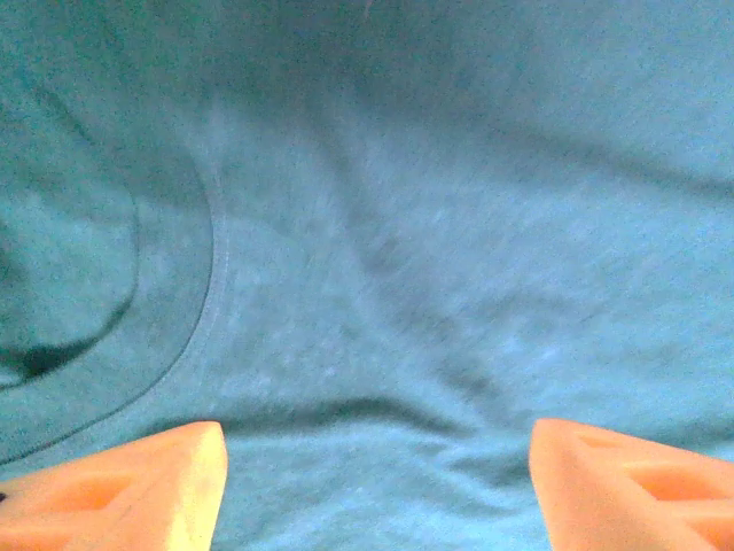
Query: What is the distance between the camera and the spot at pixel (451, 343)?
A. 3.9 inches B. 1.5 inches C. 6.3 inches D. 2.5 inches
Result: C.
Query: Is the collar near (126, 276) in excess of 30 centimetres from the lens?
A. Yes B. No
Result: B.
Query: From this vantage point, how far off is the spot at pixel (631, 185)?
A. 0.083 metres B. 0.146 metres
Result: B.
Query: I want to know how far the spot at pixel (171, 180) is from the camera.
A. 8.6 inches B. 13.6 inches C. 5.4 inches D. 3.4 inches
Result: C.
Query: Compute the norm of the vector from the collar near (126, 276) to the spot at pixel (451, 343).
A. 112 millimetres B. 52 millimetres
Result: A.
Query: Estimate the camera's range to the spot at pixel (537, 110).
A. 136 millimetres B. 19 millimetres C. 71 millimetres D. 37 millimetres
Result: A.
